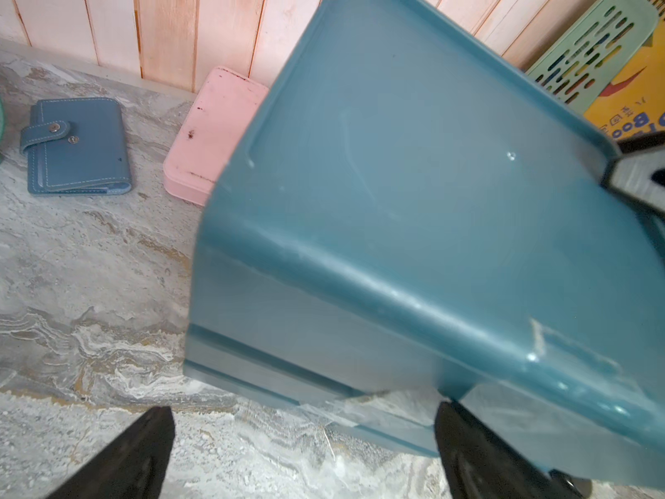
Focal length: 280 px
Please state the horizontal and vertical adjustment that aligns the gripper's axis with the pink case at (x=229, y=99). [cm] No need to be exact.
left 9 centimeters / up 9 centimeters
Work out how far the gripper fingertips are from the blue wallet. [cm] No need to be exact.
32 centimeters
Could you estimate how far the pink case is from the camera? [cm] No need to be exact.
35 centimeters
